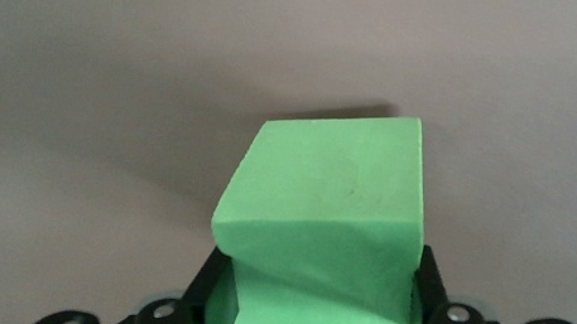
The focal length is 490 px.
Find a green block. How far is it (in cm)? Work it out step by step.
Pixel: (318, 216)
Edges: (219, 244), (422, 244)
Span in pixels = 422 - 219 = 203 px
True span ≈ 5.5 cm
Distance = focal length * true span / span in pixels = 490 * 5.5 / 203 = 13.3 cm
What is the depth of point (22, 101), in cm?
20.2
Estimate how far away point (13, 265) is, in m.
0.241
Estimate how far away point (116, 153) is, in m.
0.211
